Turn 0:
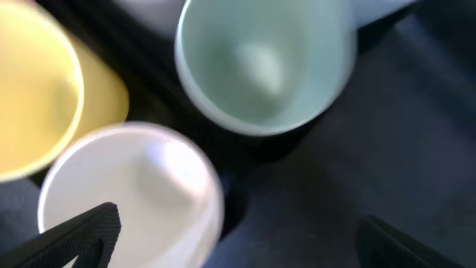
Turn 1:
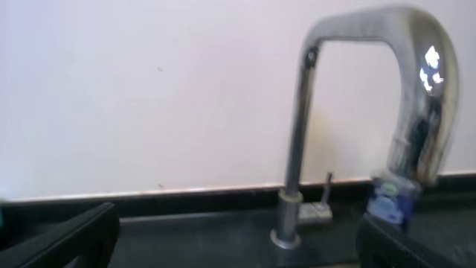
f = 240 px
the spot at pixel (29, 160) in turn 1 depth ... 42 centimetres
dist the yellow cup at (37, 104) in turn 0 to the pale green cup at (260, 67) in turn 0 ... 16 centimetres
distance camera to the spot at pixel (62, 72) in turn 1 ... 38 centimetres
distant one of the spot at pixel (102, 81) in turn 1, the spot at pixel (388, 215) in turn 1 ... the spot at pixel (388, 215) in turn 1
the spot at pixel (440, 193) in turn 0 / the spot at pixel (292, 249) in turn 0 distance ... 14 centimetres
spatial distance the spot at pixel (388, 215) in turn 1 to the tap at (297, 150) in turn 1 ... 25 centimetres
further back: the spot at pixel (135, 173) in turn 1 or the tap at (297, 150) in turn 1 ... the spot at pixel (135, 173) in turn 1
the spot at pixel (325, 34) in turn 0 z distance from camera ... 11 centimetres
